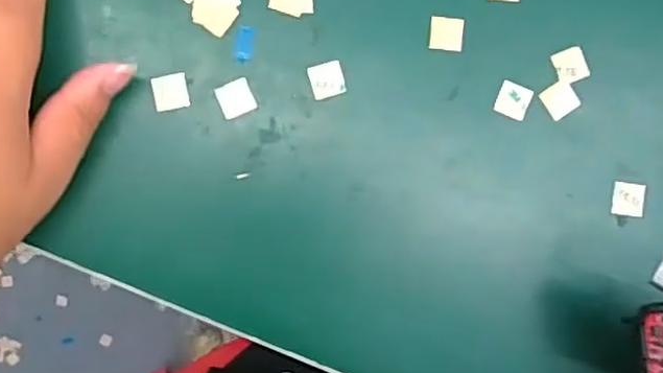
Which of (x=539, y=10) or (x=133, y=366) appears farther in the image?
(x=133, y=366)

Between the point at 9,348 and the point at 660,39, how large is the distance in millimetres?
968

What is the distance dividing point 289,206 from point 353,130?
47mm

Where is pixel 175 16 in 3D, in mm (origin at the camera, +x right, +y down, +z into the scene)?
(-72, -79, 319)

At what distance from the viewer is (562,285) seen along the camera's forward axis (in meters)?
0.349

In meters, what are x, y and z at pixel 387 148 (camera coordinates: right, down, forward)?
(0.027, -0.018, 0.330)

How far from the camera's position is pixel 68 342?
1021 mm

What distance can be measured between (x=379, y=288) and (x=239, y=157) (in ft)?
0.300

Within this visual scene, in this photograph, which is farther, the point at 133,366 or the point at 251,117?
the point at 133,366

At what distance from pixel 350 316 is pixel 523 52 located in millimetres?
151

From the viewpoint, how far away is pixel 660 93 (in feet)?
1.131

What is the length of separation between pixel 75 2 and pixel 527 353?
10.76 inches

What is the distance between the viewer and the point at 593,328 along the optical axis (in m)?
0.350

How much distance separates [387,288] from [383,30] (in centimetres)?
12.3

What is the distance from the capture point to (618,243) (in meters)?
0.345

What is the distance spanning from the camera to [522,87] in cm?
33.6

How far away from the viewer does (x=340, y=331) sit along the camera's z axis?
332mm

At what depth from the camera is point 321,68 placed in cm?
32.6

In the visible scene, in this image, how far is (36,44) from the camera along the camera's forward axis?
0.911ft

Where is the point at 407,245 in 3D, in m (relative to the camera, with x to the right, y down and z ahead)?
(0.036, 0.028, 0.336)

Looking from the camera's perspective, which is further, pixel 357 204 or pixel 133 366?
pixel 133 366
